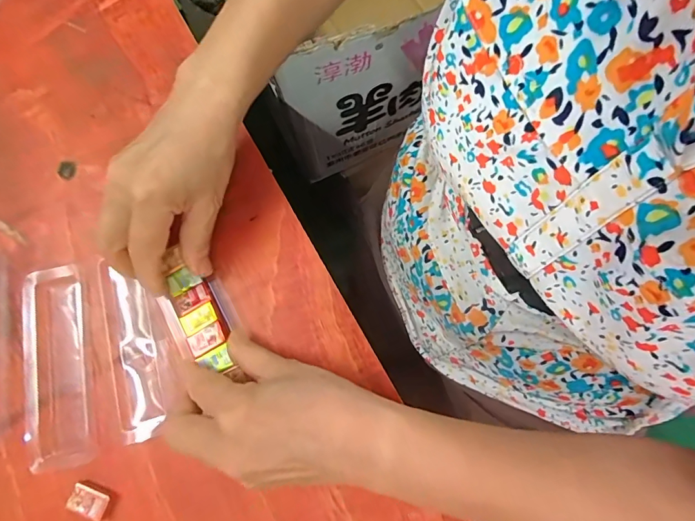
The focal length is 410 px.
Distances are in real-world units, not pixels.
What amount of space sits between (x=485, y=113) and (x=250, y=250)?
0.190 m

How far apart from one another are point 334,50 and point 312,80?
44 mm

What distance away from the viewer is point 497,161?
0.223m

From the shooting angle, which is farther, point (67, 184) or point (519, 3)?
point (67, 184)

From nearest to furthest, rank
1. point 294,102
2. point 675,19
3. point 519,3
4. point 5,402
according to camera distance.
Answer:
1. point 675,19
2. point 519,3
3. point 5,402
4. point 294,102

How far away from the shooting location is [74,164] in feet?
1.083

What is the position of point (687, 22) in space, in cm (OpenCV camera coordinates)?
(11.6, -8.1, 13.9)

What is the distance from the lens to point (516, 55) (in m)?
0.192

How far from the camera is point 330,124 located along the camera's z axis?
55.0 centimetres

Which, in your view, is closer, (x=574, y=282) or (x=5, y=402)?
(x=574, y=282)

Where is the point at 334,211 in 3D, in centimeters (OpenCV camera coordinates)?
(-3.0, -11.5, 95.2)

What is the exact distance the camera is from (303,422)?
211 millimetres

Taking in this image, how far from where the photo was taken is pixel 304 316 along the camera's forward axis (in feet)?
0.990

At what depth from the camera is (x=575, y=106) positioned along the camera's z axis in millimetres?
181

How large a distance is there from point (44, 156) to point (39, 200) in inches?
1.55

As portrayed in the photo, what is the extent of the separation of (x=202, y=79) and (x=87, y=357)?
0.212 meters

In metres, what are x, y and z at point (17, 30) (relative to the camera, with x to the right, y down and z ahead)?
(-0.291, -0.202, 0.359)

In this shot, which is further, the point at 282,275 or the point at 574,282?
the point at 282,275

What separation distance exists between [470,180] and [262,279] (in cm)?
16.5

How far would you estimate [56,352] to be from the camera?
0.295 metres

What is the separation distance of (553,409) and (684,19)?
0.292 m

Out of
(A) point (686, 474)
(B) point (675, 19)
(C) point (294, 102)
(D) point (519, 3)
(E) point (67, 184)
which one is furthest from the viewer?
(C) point (294, 102)

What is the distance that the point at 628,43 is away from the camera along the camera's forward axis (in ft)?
0.507
